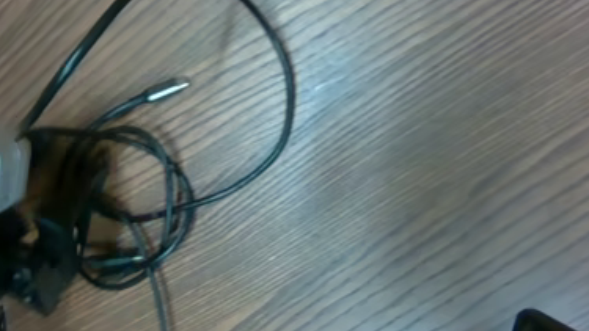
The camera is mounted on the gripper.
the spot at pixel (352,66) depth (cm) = 33.5
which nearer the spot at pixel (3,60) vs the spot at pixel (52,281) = spot at pixel (52,281)
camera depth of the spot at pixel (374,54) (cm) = 33.2
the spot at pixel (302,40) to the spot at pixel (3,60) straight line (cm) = 22.7
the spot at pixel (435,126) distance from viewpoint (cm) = 33.3
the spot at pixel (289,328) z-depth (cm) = 36.2
